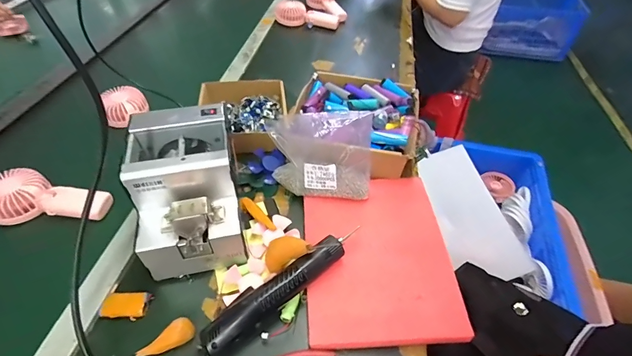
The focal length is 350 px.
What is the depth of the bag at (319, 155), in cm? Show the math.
Opposite edges: (267, 130), (372, 130)
Physical span ≈ 16.5 cm
Apparent span = 372 - 267 = 105 px
Depth = focal length · physical span / apparent span = 350 · 16.5 / 105 = 55.0 cm
